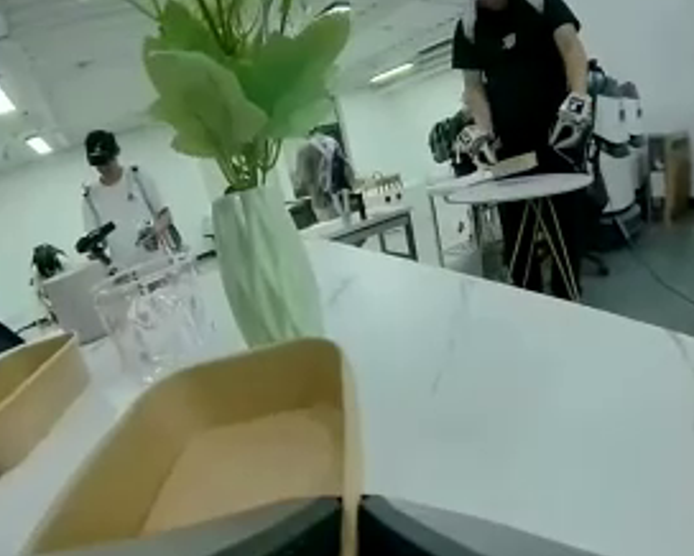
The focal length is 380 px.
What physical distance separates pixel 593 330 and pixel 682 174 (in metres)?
3.40

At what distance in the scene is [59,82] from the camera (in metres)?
3.29

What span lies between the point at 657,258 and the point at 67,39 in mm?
4699

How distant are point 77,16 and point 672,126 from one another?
184.75 inches

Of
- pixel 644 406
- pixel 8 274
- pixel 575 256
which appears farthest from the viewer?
pixel 8 274

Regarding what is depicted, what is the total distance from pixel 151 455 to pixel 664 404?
240 millimetres

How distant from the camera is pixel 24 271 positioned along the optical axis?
13.793 feet

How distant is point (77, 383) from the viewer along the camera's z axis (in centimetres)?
31.0

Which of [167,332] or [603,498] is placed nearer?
[603,498]

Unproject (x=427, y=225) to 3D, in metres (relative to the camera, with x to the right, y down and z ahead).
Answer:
(0.634, -0.420, 3.022)

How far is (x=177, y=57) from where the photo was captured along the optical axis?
15.1cm

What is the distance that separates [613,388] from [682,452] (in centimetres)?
5.0

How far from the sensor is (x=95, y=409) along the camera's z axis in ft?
0.91

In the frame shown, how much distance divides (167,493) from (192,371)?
6.0 centimetres

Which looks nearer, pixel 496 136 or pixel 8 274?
pixel 496 136

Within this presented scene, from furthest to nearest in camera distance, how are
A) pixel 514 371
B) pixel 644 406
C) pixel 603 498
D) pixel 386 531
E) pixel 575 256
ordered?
pixel 575 256, pixel 514 371, pixel 644 406, pixel 603 498, pixel 386 531

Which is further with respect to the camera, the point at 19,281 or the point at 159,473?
the point at 19,281

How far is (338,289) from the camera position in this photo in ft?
1.34

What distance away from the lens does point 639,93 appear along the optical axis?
2.54 meters

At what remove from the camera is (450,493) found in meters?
0.14

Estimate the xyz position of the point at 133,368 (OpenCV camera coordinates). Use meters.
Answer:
(-0.177, 0.072, 0.292)

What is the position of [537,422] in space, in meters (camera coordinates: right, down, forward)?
(0.088, 0.065, 0.159)

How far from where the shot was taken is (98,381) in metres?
0.33
